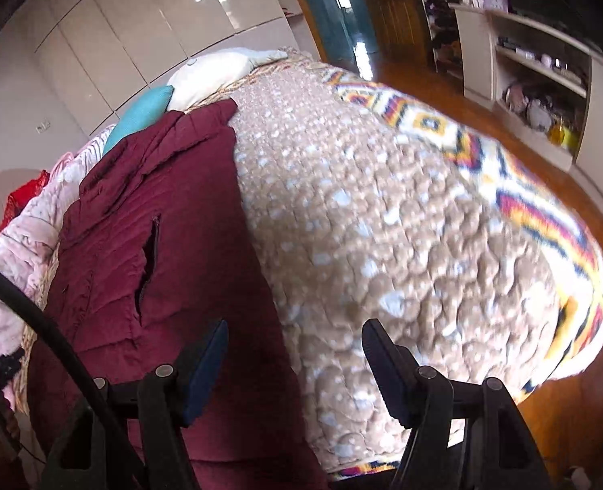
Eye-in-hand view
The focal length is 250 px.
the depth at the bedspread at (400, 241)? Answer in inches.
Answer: around 6.1 inches
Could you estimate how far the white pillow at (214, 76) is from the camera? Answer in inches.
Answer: around 28.7 inches
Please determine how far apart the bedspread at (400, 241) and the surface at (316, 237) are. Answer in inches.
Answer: around 2.3 inches
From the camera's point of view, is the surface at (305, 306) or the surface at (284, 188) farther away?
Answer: the surface at (284, 188)
